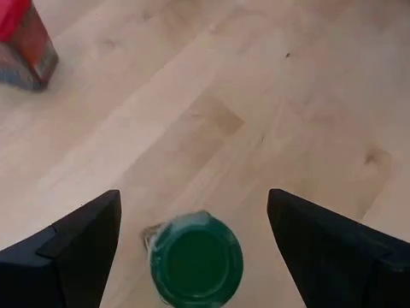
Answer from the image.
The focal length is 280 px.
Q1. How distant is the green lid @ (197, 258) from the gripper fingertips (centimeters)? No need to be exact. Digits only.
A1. 3

